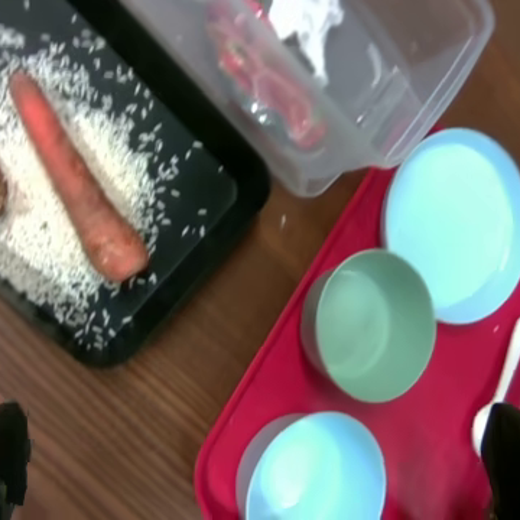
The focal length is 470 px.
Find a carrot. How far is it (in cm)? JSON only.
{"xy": [111, 243], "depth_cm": 29.1}
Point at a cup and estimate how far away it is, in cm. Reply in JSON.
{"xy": [369, 315], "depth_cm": 41.2}
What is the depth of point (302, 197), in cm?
39.9
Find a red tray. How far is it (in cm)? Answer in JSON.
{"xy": [421, 423], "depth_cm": 44.1}
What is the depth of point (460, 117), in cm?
49.2
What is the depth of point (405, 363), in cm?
39.6
